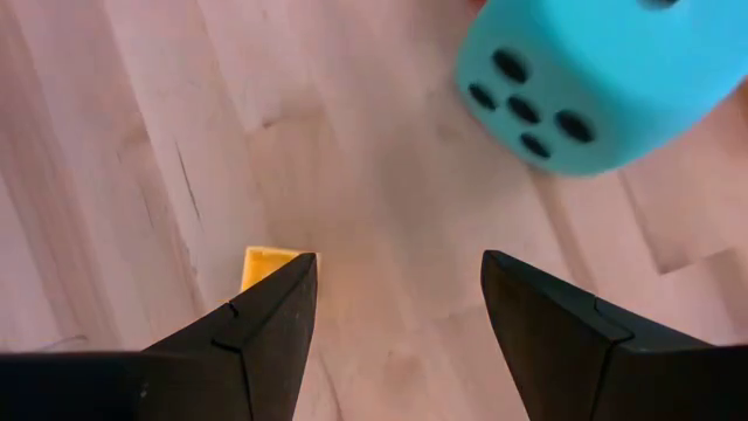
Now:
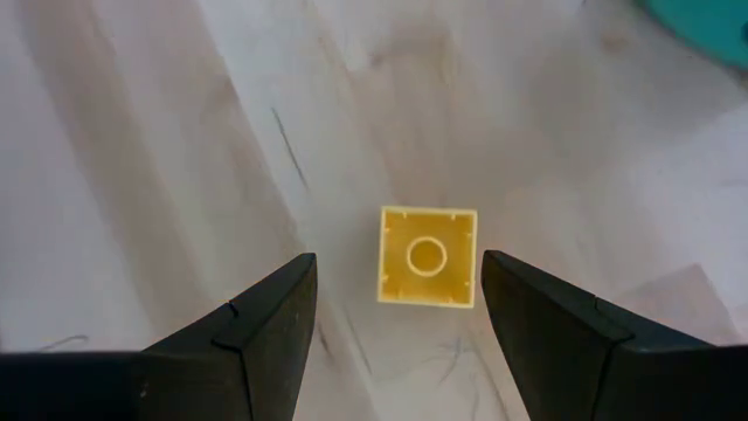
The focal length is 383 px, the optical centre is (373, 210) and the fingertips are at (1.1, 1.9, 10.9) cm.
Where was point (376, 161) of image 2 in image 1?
[259, 207]
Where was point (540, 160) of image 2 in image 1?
[384, 215]
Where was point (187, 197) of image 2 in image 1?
[101, 222]
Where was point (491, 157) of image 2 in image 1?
[348, 210]
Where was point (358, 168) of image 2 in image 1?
[244, 211]
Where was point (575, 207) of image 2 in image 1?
[406, 253]
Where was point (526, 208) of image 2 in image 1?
[370, 252]
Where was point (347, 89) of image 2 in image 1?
[242, 145]
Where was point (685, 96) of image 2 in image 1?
[491, 177]
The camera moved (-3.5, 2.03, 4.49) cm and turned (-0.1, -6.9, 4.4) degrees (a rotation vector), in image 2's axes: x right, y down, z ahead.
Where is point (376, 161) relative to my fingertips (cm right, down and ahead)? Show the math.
Same point in image 1: (259, 207)
Lens distortion: small
Corrected for the turn = (259, 207) rotated by (0.1, 6.9, -4.4) degrees = (308, 213)
Disparity in x = 308 - 376 = -68 px
Pixels from centre = 308 - 373 = -65 px
Depth = (focal length * move right - pixels from centre * move ahead) / disparity = (383 * (-3.5) - (-65) * 4.49) / (-68) = (-1340.5 - (-291.85)) / (-68) = -1048.65 / (-68) = 15.4 cm
Right of the camera = (x - centre x) * depth / focal length = (376 - 373) * 15.4 / 383 = 0.1 cm
Down from the camera = (y - centre y) * depth / focal length = (161 - 210) * 15.4 / 383 = -2.0 cm
From the fingertips = (right, down, depth) - fingertips = (0.1, -2.0, 15.4) - (1.1, 1.9, 10.9) = (-1.0, -3.9, 4.5) cm
Would the fingertips close on that exact spot? no
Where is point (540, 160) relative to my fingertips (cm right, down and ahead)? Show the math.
Same point in image 1: (384, 215)
Lens distortion: small
Corrected for the turn = (384, 215) rotated by (0.1, 6.9, -4.4) degrees = (431, 212)
Disparity in x = 431 - 540 = -109 px
Pixels from centre = 431 - 373 = 58 px
Depth = (focal length * move right - pixels from centre * move ahead) / disparity = (383 * (-3.5) - 58 * 4.49) / (-109) = (-1340.5 - 260.42) / (-109) = -1600.92 / (-109) = 14.7 cm
Right of the camera = (x - centre x) * depth / focal length = (540 - 373) * 14.7 / 383 = 6.4 cm
Down from the camera = (y - centre y) * depth / focal length = (160 - 210) * 14.7 / 383 = -1.9 cm
From the fingertips = (right, down, depth) - fingertips = (6.4, -1.9, 14.7) - (1.1, 1.9, 10.9) = (5.3, -3.8, 3.8) cm
Would the fingertips close on that exact spot? no
